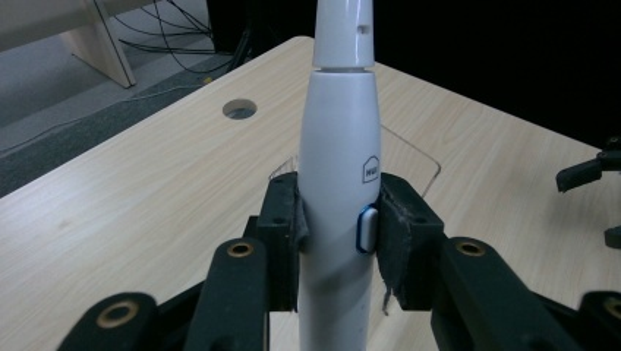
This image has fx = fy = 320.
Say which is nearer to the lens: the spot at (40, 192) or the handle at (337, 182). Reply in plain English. The handle at (337, 182), it seems.
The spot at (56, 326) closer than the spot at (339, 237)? no
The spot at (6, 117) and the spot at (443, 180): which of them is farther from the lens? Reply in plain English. I think the spot at (6, 117).
